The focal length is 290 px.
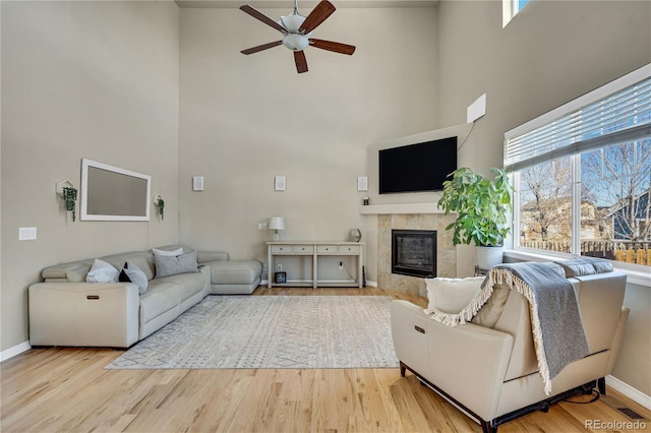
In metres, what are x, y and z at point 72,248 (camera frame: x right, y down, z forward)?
(-2.78, 0.35, 3.23)

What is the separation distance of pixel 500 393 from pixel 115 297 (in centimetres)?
310

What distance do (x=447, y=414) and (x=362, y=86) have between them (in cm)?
528

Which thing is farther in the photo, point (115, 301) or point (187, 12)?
point (187, 12)

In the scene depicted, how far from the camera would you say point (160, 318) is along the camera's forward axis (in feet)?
10.4

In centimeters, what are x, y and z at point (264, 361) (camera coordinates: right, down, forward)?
(-52, 124, 251)

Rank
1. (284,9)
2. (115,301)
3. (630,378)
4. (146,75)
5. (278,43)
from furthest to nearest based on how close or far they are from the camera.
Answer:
(284,9), (146,75), (278,43), (115,301), (630,378)

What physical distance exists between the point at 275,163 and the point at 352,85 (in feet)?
6.83

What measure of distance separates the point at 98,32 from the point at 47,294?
3.12m

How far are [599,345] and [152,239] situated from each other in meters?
5.38

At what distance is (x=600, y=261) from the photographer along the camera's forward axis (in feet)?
6.21

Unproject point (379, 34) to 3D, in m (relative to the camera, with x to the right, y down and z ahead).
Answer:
(1.03, -3.45, 5.56)

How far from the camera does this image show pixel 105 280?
2932mm

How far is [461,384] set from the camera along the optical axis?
165cm

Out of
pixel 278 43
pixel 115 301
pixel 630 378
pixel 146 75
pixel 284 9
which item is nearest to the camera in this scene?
pixel 630 378

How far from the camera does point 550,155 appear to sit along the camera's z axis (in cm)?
275

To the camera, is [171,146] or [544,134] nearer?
[544,134]

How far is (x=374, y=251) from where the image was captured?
5.41 metres

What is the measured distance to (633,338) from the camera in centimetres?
201

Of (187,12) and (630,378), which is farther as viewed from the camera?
(187,12)

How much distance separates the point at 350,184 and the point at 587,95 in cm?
366

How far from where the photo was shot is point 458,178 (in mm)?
3428

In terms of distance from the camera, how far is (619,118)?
2066mm
